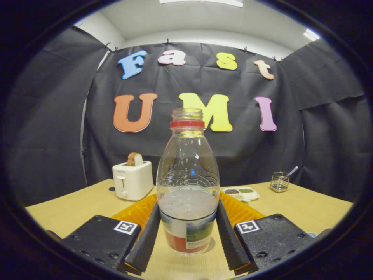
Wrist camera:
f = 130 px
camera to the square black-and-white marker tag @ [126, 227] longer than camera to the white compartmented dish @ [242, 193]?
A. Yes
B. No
B

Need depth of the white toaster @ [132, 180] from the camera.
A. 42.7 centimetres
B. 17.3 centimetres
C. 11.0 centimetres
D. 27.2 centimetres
A

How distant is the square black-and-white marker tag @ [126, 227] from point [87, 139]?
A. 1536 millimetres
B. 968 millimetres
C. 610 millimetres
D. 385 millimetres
B

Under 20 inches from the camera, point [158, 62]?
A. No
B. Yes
A

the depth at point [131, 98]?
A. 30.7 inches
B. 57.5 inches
A

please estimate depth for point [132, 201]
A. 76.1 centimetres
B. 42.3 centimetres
B

